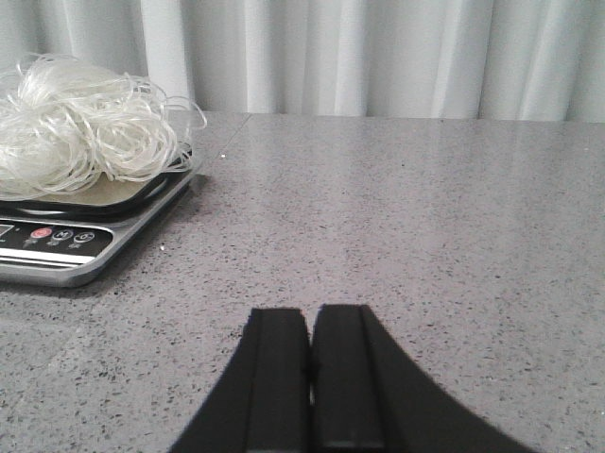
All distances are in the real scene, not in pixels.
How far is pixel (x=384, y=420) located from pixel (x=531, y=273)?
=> 10.5 inches.
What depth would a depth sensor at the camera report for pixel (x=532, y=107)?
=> 26.0 inches.
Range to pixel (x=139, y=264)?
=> 12.1 inches.
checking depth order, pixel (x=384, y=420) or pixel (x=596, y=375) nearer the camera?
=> Pixel (x=384, y=420).
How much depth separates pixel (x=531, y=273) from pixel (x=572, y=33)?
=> 12.1 inches.
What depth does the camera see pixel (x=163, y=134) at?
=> 13.4 inches.
